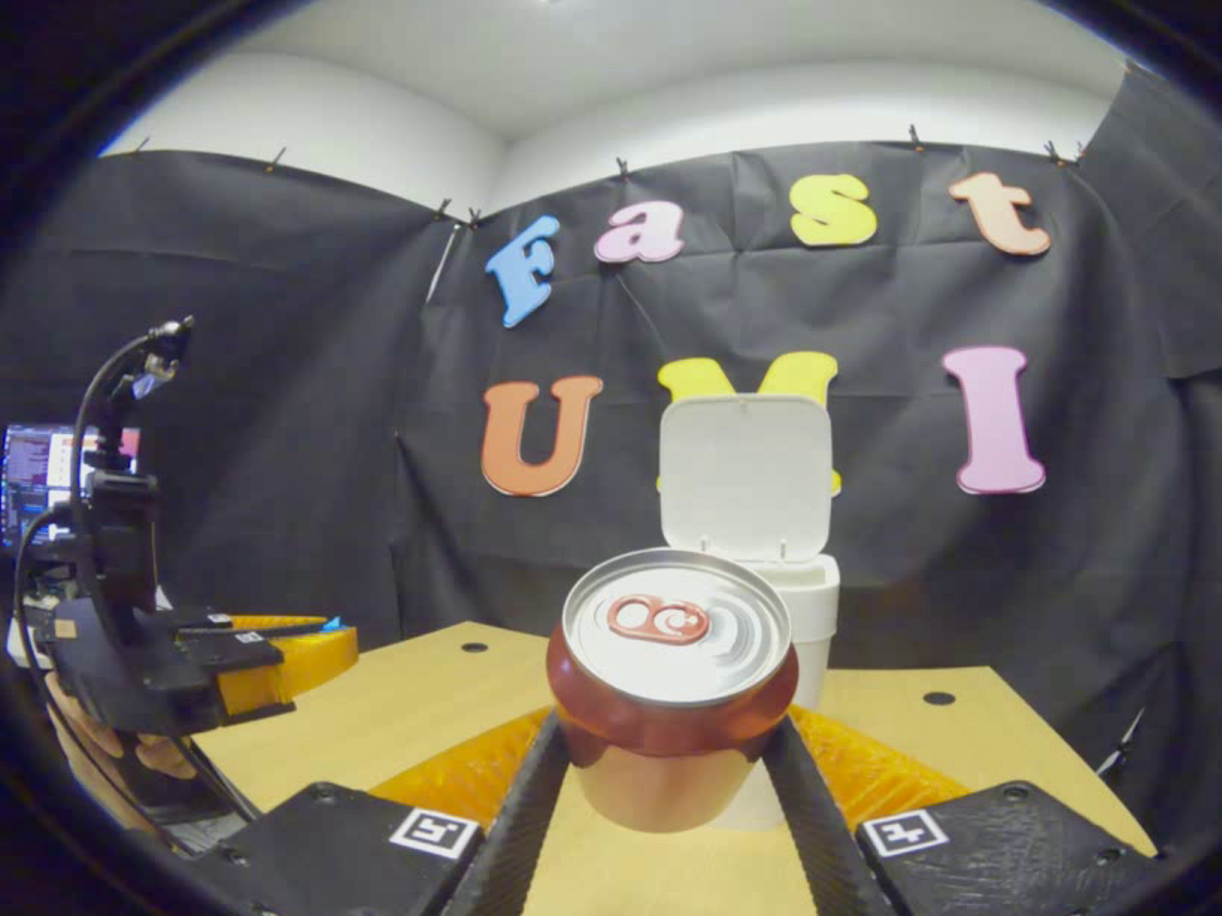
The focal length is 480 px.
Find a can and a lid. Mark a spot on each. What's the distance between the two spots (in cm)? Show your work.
Can: at (672, 645), depth ≈ 10.2 cm
Lid: at (745, 439), depth ≈ 50.8 cm
Offset in the image plane ≈ 13.9 cm
Depth offset = 50.8 - 10.2 = 40.6 cm
Straight-line distance = sqrt(offset in the image plane^2 + depth offset^2) = sqrt(13.9^2 + 40.6^2) = 42.9 cm
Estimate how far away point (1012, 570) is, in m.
0.683
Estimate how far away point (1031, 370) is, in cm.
65.4
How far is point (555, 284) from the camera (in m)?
1.058
